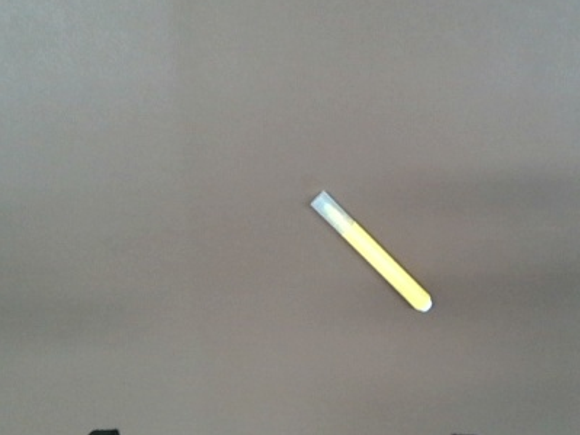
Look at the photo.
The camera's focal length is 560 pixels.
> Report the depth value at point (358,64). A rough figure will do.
Roughly 0.43 m.
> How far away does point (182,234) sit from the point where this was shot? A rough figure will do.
Roughly 0.46 m from the viewpoint.
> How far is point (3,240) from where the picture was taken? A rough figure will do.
Close to 0.46 m.
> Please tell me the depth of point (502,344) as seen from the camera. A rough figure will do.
0.48 m or so.
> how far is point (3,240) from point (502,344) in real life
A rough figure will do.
Somewhere around 0.43 m.
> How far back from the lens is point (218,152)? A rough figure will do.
That's 0.44 m.
